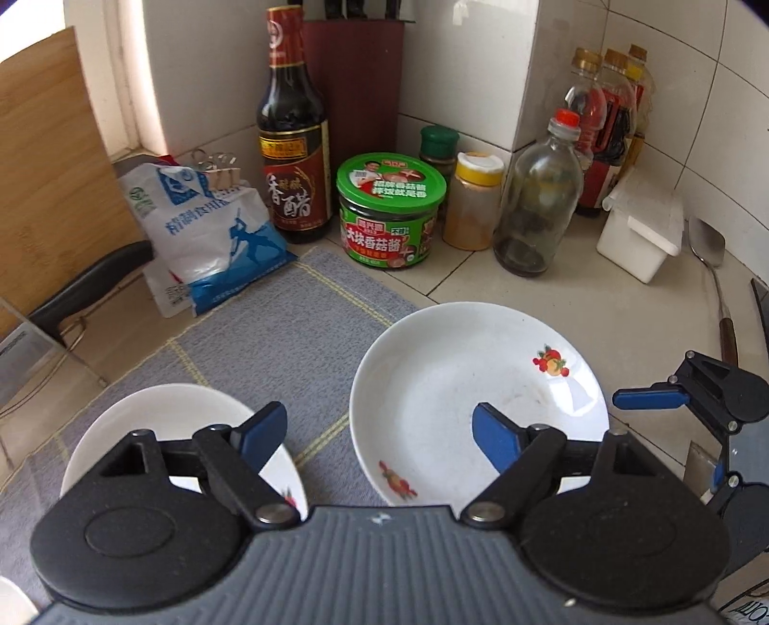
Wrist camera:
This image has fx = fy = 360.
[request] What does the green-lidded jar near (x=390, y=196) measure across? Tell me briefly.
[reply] 3.5 inches or so.
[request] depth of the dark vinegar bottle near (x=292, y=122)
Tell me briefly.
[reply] Looks like 10.8 inches.
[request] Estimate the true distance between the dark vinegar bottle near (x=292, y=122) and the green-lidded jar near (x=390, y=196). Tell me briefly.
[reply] It's about 4.4 inches.
